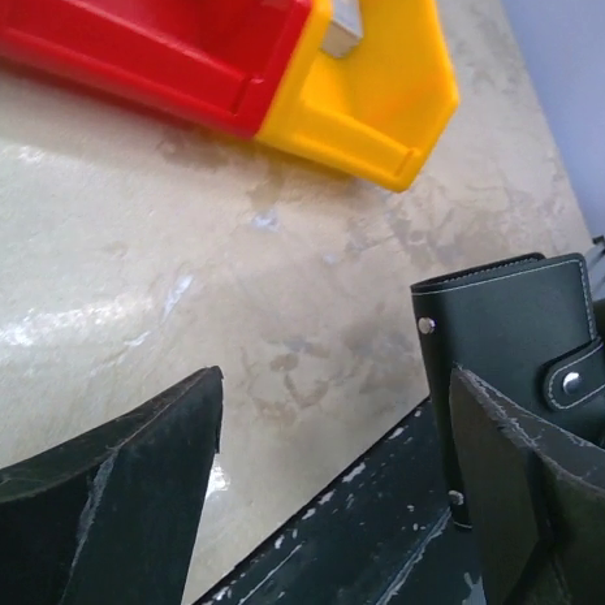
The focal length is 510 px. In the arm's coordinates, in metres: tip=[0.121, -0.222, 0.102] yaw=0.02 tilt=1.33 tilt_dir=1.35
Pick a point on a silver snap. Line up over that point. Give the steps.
Silver snap: at (424, 324)
Spot straight below the gripper: (179, 417)
Offset right in the picture ~ 0.058 m
Offset up in the picture ~ 0.034 m
Picture right, in the arm's axes = (cos(yaw), sin(yaw)) = (cos(0.02), sin(0.02)) = (1.000, 0.020)
Picture up, in the arm's axes = (-sin(yaw), cos(yaw)) = (-0.020, 1.000)
Move = offset right * picture right + offset up * picture up = 0.058 * (1.000, 0.020) + 0.034 * (-0.020, 1.000) = (0.057, 0.035) m
Target = tip + move = (0.121, -0.222) + (0.057, 0.035) = (0.178, -0.187) m
Length of the move = sqrt(0.057**2 + 0.035**2) = 0.067 m
Lined up before moving (within 0.02 m)? 0.067 >= 0.02, so no
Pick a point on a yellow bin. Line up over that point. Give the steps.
Yellow bin: at (355, 100)
Spot straight below the gripper: (179, 417)
Offset right in the picture ~ 0.094 m
Offset up in the picture ~ 0.228 m
Picture right, in the arm's axes = (cos(yaw), sin(yaw)) = (cos(0.02), sin(0.02)) = (1.000, 0.020)
Picture up, in the arm's axes = (-sin(yaw), cos(yaw)) = (-0.020, 1.000)
Move = offset right * picture right + offset up * picture up = 0.094 * (1.000, 0.020) + 0.228 * (-0.020, 1.000) = (0.089, 0.230) m
Target = tip + move = (0.121, -0.222) + (0.089, 0.230) = (0.210, 0.008) m
Length of the move = sqrt(0.089**2 + 0.230**2) = 0.247 m
Lined up before moving (within 0.02 m)? 0.247 >= 0.02, so no
